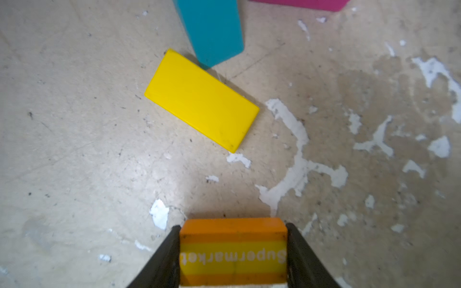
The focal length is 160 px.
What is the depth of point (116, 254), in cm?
10.2
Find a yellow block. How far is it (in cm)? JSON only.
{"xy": [202, 99], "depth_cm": 8.8}
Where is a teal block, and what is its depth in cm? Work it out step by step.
Location: (211, 27)
Edges: (187, 35), (239, 13)
Size in the image = √((239 - 187)² + (35 - 13)²) = 56 px
Actual size ≈ 3.0 cm
Depth = focal length · actual size / size in the image = 160 · 3.0 / 56 = 8.6 cm
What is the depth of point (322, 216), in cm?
10.8
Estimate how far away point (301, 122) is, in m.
0.105
